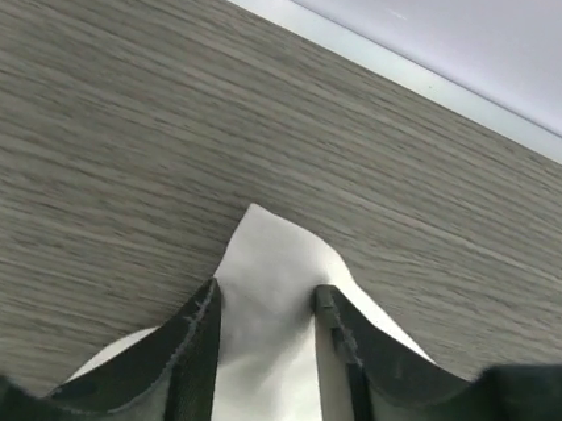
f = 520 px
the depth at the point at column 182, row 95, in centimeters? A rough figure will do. 15 centimeters
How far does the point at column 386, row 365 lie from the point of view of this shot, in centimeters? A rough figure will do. 9 centimeters
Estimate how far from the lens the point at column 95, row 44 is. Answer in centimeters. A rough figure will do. 15 centimeters
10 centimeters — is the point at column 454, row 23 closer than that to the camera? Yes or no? no
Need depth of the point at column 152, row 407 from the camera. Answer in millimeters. 63 millimeters
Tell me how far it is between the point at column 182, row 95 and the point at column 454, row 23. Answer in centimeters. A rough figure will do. 9 centimeters
